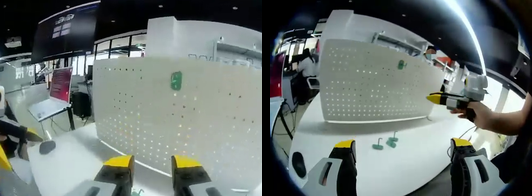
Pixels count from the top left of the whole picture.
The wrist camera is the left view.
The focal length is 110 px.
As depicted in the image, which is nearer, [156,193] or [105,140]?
[156,193]

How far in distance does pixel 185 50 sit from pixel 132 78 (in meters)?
2.647

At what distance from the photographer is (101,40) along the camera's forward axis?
190.29 inches

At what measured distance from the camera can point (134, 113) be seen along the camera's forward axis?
0.350 metres

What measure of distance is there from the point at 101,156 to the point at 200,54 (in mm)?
2747

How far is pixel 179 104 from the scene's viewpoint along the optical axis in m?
0.257

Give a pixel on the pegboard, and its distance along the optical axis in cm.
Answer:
[199,126], 23.2 cm

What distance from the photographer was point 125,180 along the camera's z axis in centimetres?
5.8

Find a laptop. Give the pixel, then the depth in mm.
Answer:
(54, 96), 761 mm

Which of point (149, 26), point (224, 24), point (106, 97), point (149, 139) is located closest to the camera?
point (149, 139)

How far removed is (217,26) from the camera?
1.712 metres

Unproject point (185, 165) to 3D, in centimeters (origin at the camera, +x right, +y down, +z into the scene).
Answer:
(4.0, 5.3, 7.2)

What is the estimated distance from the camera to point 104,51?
491.6 centimetres

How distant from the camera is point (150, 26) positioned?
2.627 metres

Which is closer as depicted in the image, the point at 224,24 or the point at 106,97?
the point at 106,97

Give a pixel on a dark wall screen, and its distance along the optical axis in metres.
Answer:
(68, 31), 0.545 metres

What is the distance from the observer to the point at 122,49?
4252mm

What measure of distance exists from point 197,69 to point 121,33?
4570mm

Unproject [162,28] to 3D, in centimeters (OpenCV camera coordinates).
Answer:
(71.5, -178.2, 246.0)

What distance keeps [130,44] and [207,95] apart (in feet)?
13.902
